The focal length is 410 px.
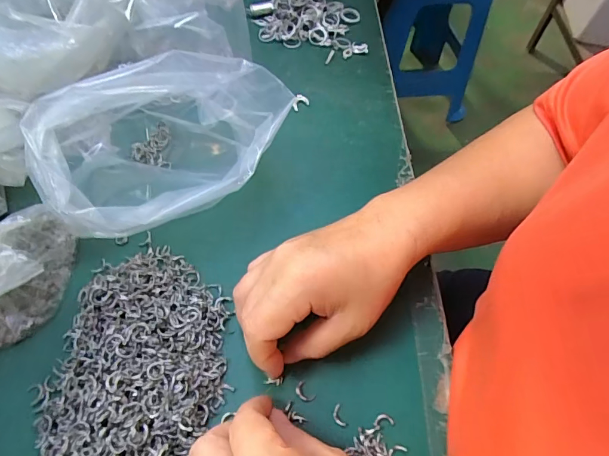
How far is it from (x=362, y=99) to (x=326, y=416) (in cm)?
30.8

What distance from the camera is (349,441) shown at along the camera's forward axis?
0.835ft

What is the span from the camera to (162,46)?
16.04 inches

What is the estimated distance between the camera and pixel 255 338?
0.226 metres

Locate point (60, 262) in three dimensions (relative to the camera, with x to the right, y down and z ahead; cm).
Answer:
(-18.3, 2.6, 30.6)

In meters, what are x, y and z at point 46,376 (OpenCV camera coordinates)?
(-0.171, 0.098, 0.270)

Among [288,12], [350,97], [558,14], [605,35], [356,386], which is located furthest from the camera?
[558,14]

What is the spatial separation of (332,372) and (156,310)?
127mm

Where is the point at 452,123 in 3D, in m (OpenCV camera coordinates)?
(0.492, -0.349, 1.360)

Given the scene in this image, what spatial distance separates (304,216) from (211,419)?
0.557 ft

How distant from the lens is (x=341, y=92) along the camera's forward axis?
0.427 meters

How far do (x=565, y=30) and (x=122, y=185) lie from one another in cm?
150.9

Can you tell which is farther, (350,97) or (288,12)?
(288,12)

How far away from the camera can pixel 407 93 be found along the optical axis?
1300 millimetres

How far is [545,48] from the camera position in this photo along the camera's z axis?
4.914 ft

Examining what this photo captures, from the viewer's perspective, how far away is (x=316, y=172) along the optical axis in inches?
14.67

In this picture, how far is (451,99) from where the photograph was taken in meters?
1.311

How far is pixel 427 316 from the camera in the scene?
30.3 centimetres

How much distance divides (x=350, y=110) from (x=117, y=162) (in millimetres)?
227

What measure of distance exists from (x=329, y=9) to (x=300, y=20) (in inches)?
2.09

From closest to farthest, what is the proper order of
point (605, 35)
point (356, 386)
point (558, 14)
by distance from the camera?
1. point (356, 386)
2. point (605, 35)
3. point (558, 14)

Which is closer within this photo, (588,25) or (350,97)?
(350,97)

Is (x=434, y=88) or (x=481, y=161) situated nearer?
(x=481, y=161)
